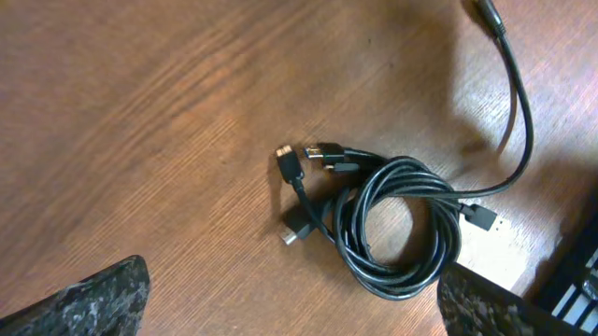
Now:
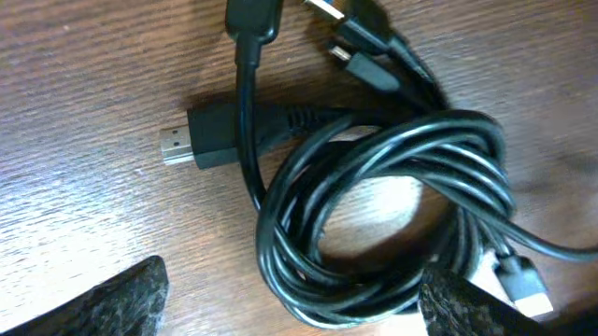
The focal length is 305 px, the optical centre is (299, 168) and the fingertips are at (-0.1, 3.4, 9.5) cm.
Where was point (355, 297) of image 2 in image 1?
[407, 274]
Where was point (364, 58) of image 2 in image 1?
[339, 163]
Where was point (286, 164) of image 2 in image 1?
[334, 218]
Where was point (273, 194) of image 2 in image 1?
[335, 230]
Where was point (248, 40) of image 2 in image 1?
[295, 180]
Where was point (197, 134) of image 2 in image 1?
[293, 225]
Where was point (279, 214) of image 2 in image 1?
[343, 240]
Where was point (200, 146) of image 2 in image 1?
[296, 228]
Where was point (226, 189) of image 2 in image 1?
[313, 252]
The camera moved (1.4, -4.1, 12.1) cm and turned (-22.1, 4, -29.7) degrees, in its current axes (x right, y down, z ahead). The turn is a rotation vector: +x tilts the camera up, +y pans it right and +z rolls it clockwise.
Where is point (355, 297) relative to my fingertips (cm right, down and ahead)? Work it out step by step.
Same point in image 1: (407, 274)
Lens distortion: small
With the camera's turn undone = (407, 274) rotated by (22.1, -4, 29.7) degrees = (345, 187)
Parallax in y = 187 - 297 = -110 px
Pixels from centre = 187 - 168 = 19 px
Depth = (focal length * move down - pixels from centre * move ahead) / parallax = (305 * (-4.1) - 19 * 12.1) / (-110) = (-1250.5 - 229.9) / (-110) = -1480.4 / (-110) = 13.5 cm
Right of the camera = (x - centre x) * depth / focal length = (355 - 299) * 13.5 / 305 = 2.5 cm
Down from the camera = (y - centre y) * depth / focal length = (297 - 168) * 13.5 / 305 = 5.7 cm
Offset = (right, down, depth) - fingertips = (2.5, 5.7, 13.5) - (-0.1, 3.4, 9.5) = (2.6, 2.3, 4.0) cm
Between the fingers? no
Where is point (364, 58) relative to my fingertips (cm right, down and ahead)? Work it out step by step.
Same point in image 1: (339, 163)
Lens distortion: small, but the point shifts too little to triangulate reliably
Depth by eye ≈ 9.5 cm
Right of the camera = (x - centre x) * depth / focal length = (364 - 299) * 9.5 / 305 = 2.0 cm
Down from the camera = (y - centre y) * depth / focal length = (58 - 168) * 9.5 / 305 = -3.4 cm
Offset = (right, down, depth) - fingertips = (2.0, -3.4, 9.5) - (-0.1, 3.4, 9.5) = (2.1, -6.8, 0.0) cm
Between the fingers? no
